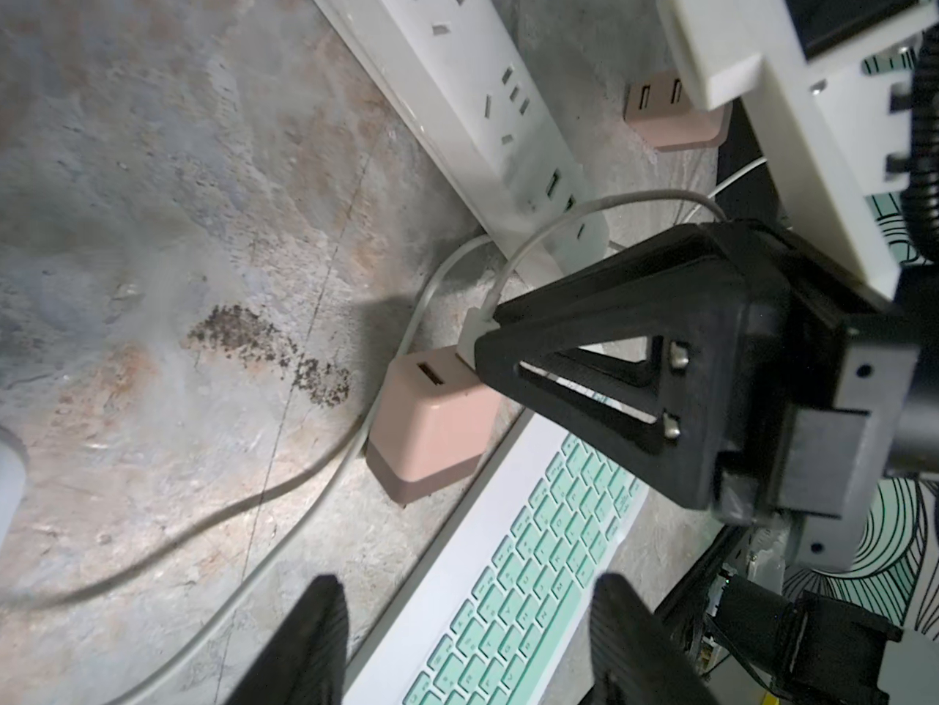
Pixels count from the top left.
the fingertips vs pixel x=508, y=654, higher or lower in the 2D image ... higher
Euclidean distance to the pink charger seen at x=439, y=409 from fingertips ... 7.2 cm
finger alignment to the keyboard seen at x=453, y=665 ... 0.6 cm left, 15.5 cm down
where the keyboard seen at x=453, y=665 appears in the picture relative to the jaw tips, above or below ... below
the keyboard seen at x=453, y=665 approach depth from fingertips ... 7.7 cm
